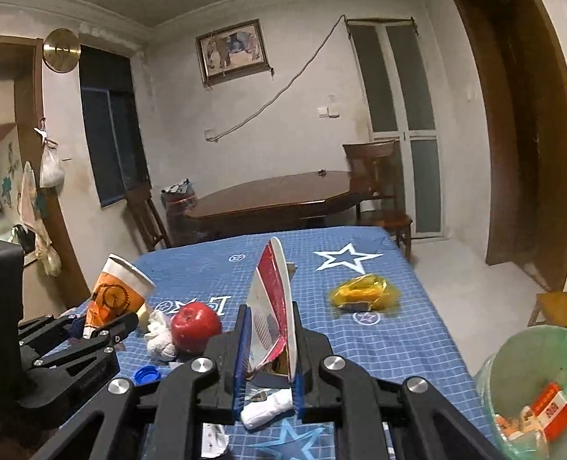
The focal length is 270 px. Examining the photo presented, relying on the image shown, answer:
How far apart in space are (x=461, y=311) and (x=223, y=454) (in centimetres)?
153.1

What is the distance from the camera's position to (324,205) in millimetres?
1130

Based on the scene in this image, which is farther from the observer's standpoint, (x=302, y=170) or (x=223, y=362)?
(x=302, y=170)

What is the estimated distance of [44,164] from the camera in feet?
3.348

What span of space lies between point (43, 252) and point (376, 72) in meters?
2.737

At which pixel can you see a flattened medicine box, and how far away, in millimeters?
(274, 309), 111 millimeters

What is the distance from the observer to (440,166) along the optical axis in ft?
6.703

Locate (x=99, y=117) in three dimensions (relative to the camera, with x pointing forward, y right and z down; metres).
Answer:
(1.613, -1.402, -0.905)

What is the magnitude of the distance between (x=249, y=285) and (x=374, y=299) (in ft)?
0.834

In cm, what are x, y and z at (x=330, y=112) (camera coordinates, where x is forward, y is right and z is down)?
(205.6, 39.3, -96.6)

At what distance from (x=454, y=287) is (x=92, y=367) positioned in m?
1.858

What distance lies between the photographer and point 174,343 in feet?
1.113

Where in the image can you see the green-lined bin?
(549, 402)

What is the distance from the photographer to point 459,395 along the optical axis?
0.659 feet

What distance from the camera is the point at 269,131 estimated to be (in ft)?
7.148

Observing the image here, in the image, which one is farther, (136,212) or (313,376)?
(136,212)

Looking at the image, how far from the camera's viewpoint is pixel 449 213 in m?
2.139

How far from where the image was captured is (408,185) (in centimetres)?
219.4

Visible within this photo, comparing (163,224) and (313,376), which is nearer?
(313,376)
